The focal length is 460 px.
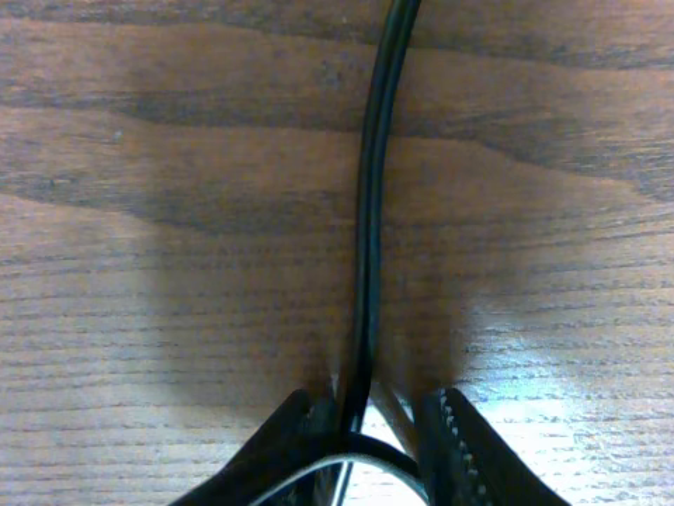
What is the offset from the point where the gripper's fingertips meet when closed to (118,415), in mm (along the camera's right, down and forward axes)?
(-53, 1, 6)

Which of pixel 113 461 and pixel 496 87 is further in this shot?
pixel 113 461

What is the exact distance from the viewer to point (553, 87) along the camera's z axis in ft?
0.256

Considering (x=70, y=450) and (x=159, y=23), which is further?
(x=70, y=450)

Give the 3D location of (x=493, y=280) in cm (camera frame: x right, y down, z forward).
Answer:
(3.1, 0.5, 8.7)

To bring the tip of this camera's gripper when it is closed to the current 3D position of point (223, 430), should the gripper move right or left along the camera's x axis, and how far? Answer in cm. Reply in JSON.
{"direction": "left", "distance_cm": 3.1}

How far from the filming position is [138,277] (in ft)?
0.303

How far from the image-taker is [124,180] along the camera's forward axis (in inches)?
3.46

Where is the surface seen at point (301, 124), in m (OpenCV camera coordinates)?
(-0.006, -0.023, 0.083)

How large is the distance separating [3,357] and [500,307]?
0.102 meters

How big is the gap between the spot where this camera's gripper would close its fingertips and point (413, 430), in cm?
1.1

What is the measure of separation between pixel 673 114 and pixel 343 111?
0.197 ft

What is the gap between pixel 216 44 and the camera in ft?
0.265

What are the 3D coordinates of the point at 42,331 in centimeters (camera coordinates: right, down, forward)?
(-5.9, 1.6, 9.7)

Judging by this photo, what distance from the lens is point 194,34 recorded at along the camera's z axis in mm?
81

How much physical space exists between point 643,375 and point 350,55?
87mm

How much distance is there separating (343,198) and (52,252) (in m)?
0.058

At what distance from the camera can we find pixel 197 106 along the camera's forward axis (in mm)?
83

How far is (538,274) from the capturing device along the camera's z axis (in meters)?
0.087

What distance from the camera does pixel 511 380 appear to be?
0.303ft

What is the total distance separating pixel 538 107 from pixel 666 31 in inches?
0.98

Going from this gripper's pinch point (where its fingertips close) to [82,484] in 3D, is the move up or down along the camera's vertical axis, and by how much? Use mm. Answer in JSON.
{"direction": "down", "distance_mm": 18}

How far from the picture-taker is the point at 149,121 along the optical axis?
85 mm

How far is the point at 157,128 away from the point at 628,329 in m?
0.099
